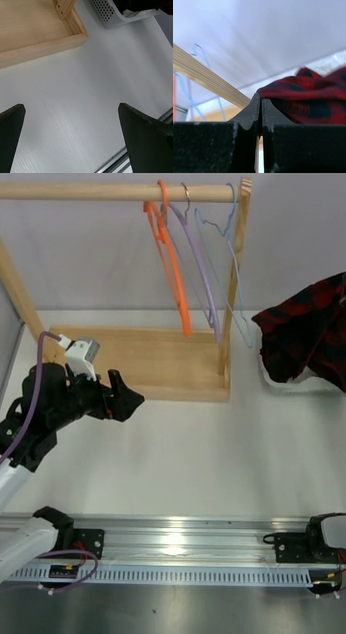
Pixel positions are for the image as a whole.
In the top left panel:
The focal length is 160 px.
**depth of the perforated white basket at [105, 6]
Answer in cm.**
Depth: 53.5 centimetres.

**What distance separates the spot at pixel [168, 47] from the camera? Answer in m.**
Close to 0.739 metres.

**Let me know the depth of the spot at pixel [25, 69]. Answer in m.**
The camera is 0.414 metres from the spot at pixel [25, 69].

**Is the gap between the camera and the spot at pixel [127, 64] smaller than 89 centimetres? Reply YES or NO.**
YES

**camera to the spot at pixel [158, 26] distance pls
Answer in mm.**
750 millimetres or so.

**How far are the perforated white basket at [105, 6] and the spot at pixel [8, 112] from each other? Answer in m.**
Just about 0.517 metres.

